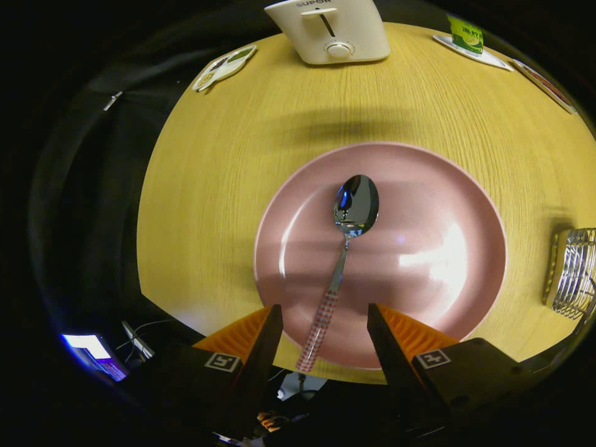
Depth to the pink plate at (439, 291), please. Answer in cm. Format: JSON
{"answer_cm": 12.9}

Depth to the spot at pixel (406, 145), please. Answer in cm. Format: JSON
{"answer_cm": 12.9}

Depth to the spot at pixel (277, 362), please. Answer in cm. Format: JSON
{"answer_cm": 18.6}

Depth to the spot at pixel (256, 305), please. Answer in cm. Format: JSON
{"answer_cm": 19.7}

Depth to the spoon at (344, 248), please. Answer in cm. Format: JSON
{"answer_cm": 16.4}

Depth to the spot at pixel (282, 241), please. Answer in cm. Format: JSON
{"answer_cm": 18.5}

